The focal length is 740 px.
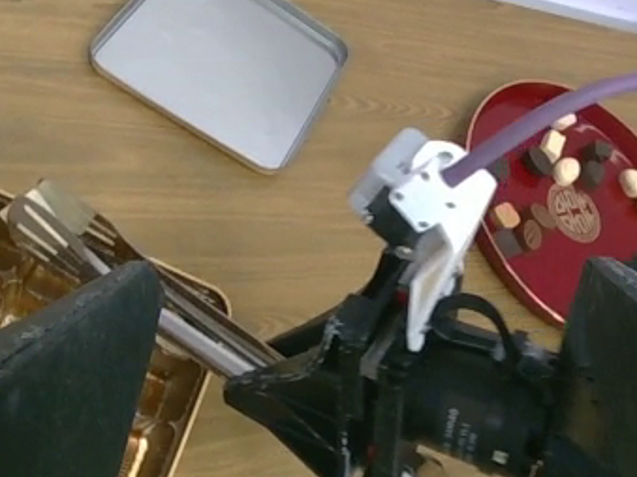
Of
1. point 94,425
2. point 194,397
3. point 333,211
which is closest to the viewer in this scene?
point 94,425

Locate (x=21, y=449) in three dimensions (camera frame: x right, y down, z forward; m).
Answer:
(-0.037, 0.026, 0.097)

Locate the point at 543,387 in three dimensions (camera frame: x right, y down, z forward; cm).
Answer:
(8.9, 5.9, 28.8)

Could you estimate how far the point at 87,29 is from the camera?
1.969ft

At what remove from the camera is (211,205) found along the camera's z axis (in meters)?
0.580

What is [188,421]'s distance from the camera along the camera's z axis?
0.455 metres

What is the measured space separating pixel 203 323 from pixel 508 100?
0.504 metres

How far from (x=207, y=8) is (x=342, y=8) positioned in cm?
14.9

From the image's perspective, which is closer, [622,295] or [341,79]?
[622,295]

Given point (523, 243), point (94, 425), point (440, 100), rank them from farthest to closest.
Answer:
point (440, 100), point (523, 243), point (94, 425)

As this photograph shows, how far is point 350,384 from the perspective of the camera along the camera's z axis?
311 millimetres

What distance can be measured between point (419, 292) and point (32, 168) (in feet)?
1.157

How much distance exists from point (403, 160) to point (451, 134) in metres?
0.469

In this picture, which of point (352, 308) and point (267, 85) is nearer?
point (352, 308)

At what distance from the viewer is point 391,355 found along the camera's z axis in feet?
0.968

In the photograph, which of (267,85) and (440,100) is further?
(440,100)

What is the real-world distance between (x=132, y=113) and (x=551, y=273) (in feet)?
1.342

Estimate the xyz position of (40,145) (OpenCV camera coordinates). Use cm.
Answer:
(-20.0, -6.8, 54.2)

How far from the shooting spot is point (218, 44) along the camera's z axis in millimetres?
651

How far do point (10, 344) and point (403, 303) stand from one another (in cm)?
21.5

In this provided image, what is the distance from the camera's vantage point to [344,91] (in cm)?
69.1

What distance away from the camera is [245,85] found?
643 mm

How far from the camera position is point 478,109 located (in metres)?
0.719
